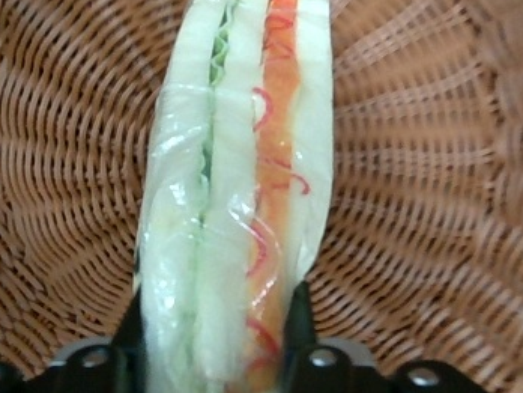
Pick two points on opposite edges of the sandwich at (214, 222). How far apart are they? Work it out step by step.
Actual span ≈ 4.7 cm
Opposite edges: (141, 213), (321, 237)
Span in pixels = √((321 − 141)² + (237 − 213)²) = 182 px
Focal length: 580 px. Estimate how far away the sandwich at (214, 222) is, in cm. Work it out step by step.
Depth = focal length × actual span / span in pixels = 580 × 4.7 / 182 = 15.0 cm
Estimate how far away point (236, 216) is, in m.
0.146
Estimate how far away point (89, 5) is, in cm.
23.9
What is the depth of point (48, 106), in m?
0.246
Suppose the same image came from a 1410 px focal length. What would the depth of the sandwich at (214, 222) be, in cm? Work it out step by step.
Depth = focal length × actual span / span in pixels = 1410 × 4.7 / 182 = 36.4 cm
